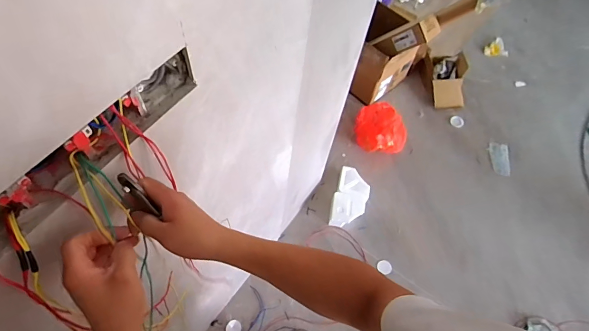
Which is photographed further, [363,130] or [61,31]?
[363,130]

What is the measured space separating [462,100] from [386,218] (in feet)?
2.862

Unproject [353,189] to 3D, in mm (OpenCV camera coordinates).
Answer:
(279, 118, 1744)

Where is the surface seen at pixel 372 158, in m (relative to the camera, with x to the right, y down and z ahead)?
(0.400, -0.032, 1.898)

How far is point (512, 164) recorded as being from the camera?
2031 millimetres

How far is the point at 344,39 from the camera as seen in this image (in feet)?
3.100

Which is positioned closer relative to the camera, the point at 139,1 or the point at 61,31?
the point at 61,31

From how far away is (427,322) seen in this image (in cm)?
37.1

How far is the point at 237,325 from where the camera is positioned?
4.727 feet

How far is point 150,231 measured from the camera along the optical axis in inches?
16.70

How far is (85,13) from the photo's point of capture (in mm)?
296

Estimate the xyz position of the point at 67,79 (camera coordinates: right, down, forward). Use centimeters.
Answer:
(-20.9, -7.9, 32.1)

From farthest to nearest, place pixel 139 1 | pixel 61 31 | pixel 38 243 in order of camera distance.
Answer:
pixel 38 243, pixel 139 1, pixel 61 31

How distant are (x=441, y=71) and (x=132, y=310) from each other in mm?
2180

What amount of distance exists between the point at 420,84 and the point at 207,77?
73.59 inches

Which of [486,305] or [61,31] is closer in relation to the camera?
[61,31]

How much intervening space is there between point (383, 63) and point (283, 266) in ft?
5.263

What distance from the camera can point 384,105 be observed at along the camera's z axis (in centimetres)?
191.0

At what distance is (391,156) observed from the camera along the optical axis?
191.1cm

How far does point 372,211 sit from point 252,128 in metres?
1.145

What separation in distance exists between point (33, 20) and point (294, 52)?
0.483 meters

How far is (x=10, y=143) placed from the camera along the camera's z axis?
303 millimetres

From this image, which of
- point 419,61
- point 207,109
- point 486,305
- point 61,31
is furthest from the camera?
point 419,61
